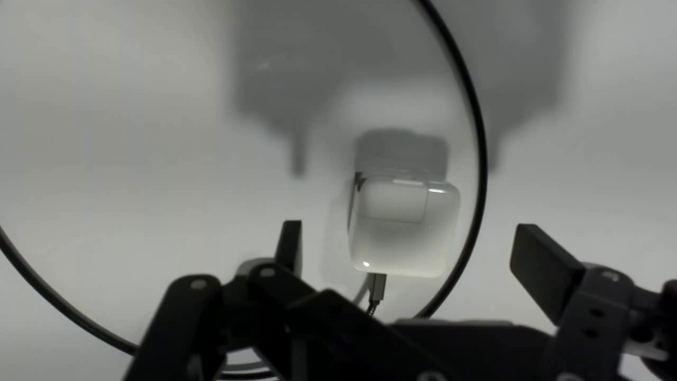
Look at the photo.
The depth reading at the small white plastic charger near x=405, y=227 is 17.4 cm.
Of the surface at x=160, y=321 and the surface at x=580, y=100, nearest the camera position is the surface at x=160, y=321.
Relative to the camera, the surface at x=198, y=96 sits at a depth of 18.5 cm.
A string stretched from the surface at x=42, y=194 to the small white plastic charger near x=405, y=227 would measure 17.9 cm.
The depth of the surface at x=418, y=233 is 17.5 cm.
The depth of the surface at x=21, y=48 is 17.5 cm.
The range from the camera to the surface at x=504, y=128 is 19.6 cm.
